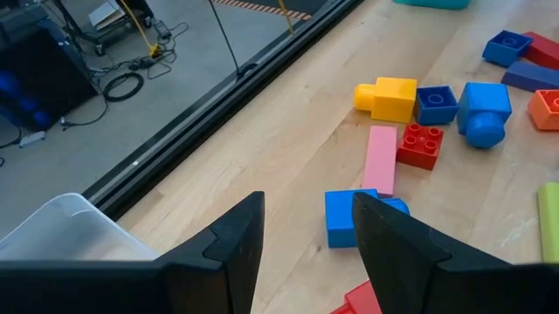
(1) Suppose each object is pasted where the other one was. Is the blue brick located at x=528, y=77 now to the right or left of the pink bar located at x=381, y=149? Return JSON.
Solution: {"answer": "left"}
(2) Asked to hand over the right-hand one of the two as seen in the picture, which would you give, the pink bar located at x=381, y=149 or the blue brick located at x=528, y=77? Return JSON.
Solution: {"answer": "the blue brick"}
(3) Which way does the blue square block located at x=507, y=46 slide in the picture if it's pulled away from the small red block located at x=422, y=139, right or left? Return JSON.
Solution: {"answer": "right"}
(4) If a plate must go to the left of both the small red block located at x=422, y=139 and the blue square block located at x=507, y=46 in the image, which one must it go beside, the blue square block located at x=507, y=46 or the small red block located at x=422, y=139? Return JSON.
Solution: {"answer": "the small red block"}
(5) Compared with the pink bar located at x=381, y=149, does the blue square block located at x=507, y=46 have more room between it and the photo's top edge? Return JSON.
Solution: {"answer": "no"}
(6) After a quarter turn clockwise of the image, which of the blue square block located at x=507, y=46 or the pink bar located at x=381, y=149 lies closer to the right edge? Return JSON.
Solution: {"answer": "the blue square block"}
